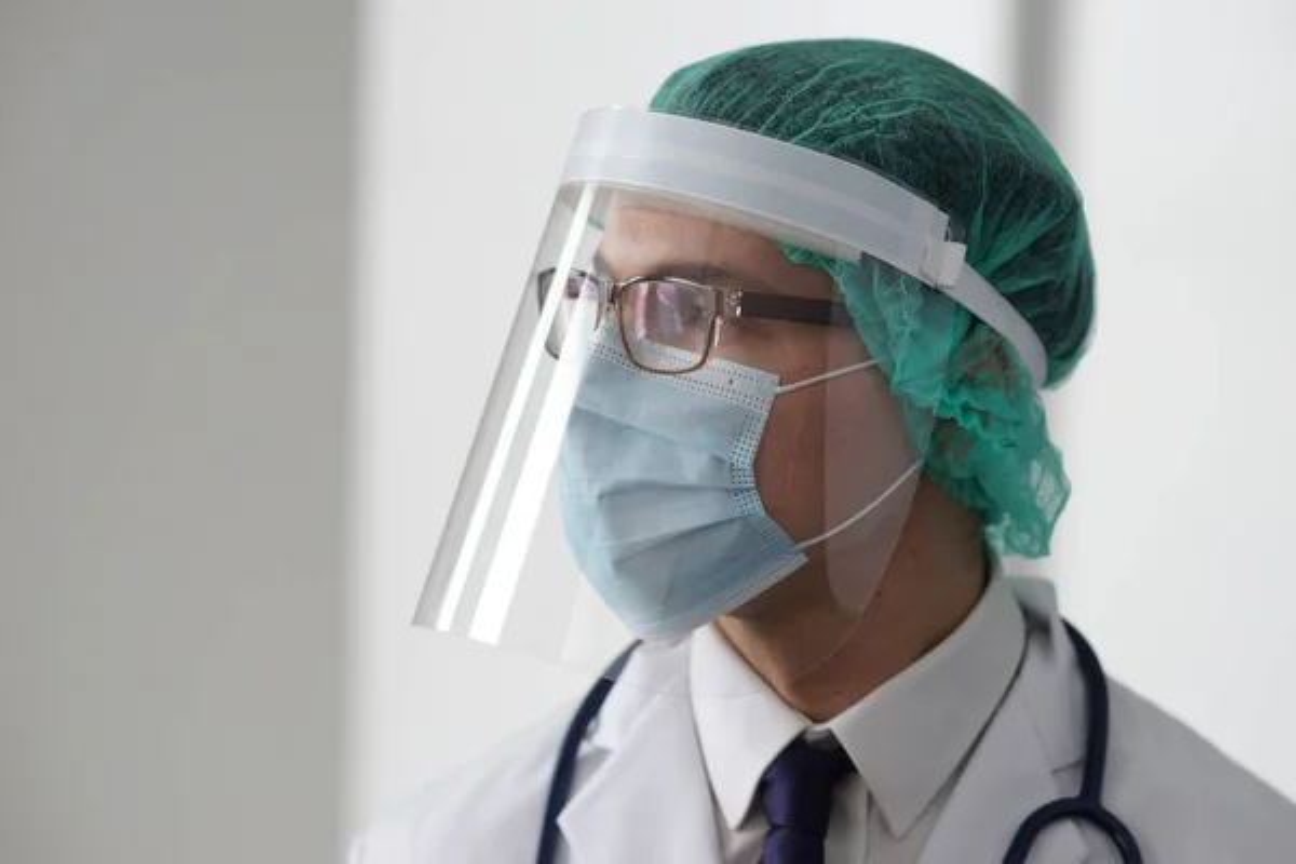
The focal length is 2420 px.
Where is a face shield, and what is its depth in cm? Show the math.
Location: (703, 400)
Opposite edges: (530, 651), (858, 167)
Apparent span = sqrt((858 - 530)^2 + (651 - 167)^2) = 585 px
True span: about 27.1 cm
Distance = focal length * true span / apparent span = 2420 * 27.1 / 585 = 112.1 cm
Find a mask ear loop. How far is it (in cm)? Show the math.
Location: (867, 508)
Opposite edges: (800, 549), (921, 467)
Apparent span = sqrt((921 - 800)^2 + (549 - 467)^2) = 146 px
True span: about 7.0 cm
Distance = focal length * true span / apparent span = 2420 * 7.0 / 146 = 116.0 cm
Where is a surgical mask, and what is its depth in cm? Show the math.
Location: (677, 489)
Opposite edges: (608, 329), (703, 623)
Apparent span = sqrt((703 - 608)^2 + (623 - 329)^2) = 309 px
True span: about 14.2 cm
Distance = focal length * true span / apparent span = 2420 * 14.2 / 309 = 111.2 cm
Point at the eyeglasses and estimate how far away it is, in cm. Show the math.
Location: (675, 316)
Opposite edges: (541, 307), (849, 320)
Apparent span = sqrt((849 - 541)^2 + (320 - 307)^2) = 308 px
True span: about 14.3 cm
Distance = focal length * true span / apparent span = 2420 * 14.3 / 308 = 112.4 cm
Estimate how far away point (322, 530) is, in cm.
155.6
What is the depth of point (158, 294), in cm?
151.2
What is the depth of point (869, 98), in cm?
114.9
